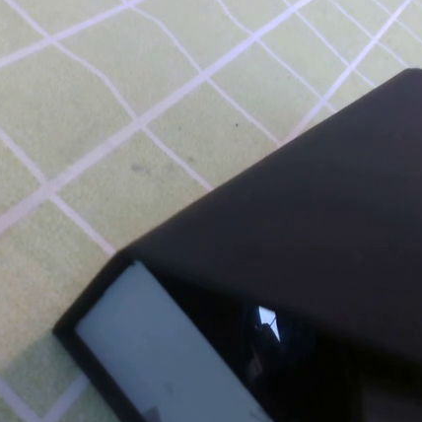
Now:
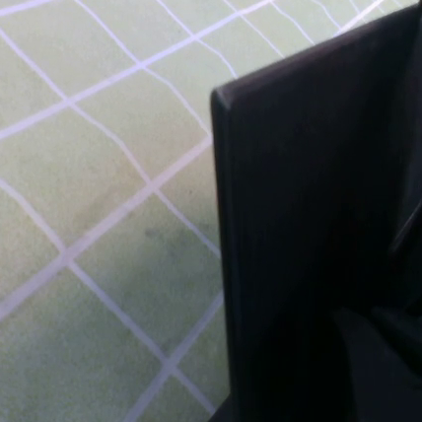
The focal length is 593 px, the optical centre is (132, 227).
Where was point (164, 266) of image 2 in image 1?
[151, 200]
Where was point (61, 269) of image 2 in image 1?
[43, 201]
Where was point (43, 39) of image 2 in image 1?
out of view
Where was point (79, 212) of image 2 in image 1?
[61, 147]
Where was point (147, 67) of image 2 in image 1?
[135, 6]
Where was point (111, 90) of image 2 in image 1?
[97, 28]
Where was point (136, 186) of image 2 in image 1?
[122, 122]
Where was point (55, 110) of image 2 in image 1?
[37, 48]
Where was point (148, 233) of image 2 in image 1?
[134, 167]
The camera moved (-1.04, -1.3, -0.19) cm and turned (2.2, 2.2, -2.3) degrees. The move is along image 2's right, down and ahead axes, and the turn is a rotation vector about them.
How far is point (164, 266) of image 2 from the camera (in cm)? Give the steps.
Same point in image 1: (151, 200)
Lens distortion: small
Without the rotation = (151, 200) rotated by (-2.2, -2.2, 2.3) degrees = (129, 223)
Disparity in y = 223 − 266 = -43 px
Pixels from centre = 223 − 227 = -4 px
Depth = (focal length × move down − pixels from centre × move ahead) ÷ disparity = (593 × (-1.3) − (-4) × (-0.19)) ÷ (-43) = (-770.9 − 0.76) ÷ (-43) = -771.66 ÷ (-43) = 17.9 cm
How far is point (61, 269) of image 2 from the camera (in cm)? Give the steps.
Same point in image 1: (43, 201)
Lens distortion: small
Without the rotation = (43, 201) rotated by (-2.2, -2.2, 2.3) degrees = (20, 220)
Disparity in y = 220 − 269 = -49 px
Pixels from centre = 220 − 227 = -7 px
Depth = (focal length × move down − pixels from centre × move ahead) ÷ disparity = (593 × (-1.3) − (-7) × (-0.19)) ÷ (-49) = (-770.9 − 1.33) ÷ (-49) = -772.23 ÷ (-49) = 15.8 cm
